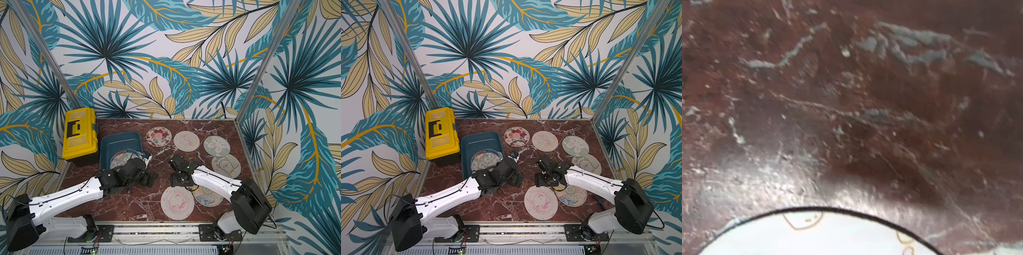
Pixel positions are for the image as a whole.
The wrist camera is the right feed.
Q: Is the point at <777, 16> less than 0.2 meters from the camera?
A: yes
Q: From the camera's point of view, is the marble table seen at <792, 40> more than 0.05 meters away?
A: yes
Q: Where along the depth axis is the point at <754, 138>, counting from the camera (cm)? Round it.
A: 14 centimeters
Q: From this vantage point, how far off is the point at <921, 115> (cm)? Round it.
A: 13 centimeters
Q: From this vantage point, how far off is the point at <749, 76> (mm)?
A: 134 millimeters
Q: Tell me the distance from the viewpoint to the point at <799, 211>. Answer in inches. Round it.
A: 6 inches
